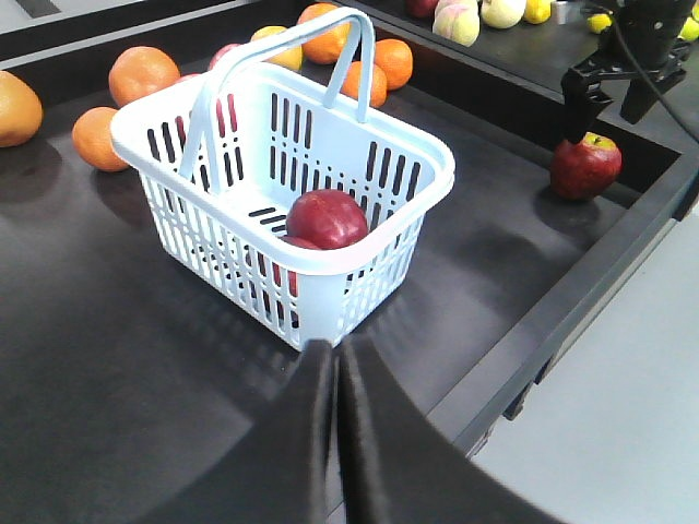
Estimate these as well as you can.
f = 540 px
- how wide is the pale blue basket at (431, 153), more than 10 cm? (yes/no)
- yes
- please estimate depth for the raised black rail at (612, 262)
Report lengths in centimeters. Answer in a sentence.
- The camera sees the raised black rail at (612, 262) at a depth of 47.4 cm.
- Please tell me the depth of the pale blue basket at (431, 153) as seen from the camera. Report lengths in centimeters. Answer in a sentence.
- The distance between the lens and the pale blue basket at (431, 153) is 46.9 cm.
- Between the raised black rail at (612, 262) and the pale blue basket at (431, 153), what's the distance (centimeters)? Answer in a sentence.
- The raised black rail at (612, 262) and the pale blue basket at (431, 153) are 18.5 cm apart.
